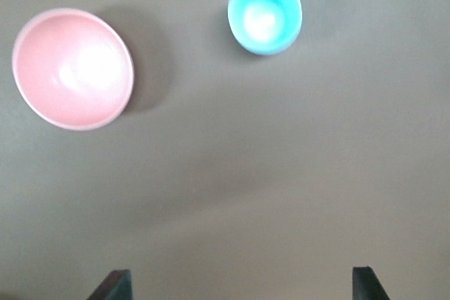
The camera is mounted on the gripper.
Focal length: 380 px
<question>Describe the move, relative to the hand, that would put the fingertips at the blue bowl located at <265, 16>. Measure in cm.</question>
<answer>1 cm to the right / 17 cm up / 33 cm forward.</answer>
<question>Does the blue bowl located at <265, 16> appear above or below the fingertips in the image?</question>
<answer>Above.</answer>
